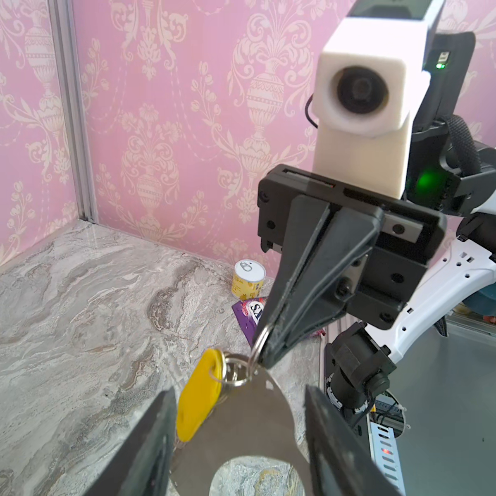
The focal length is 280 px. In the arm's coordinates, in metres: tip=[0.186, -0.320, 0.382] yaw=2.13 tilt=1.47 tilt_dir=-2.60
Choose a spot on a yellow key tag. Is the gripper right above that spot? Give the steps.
Yellow key tag: pixel (196, 397)
Spot straight below the gripper: below the image
Error right in the image: about -0.014 m
Error up in the image: about 0.013 m
Image right, in the arm's axes = (cos(yaw), sin(yaw)) = (cos(2.13), sin(2.13)) = (-0.531, 0.848)
Image up, in the arm's axes = (-sin(yaw), cos(yaw)) = (-0.848, -0.531)
Move = error right * image right + error up * image up = -0.014 * (-0.531, 0.848) + 0.013 * (-0.848, -0.531) = (-0.004, -0.019) m
Goal = tip + move = (0.186, -0.320) + (-0.004, -0.019) = (0.182, -0.339) m
Distance to move = sqrt((-0.004)^2 + (-0.019)^2) = 0.019 m
Lined up (within 0.02 m)? 0.019 < 0.02, so yes
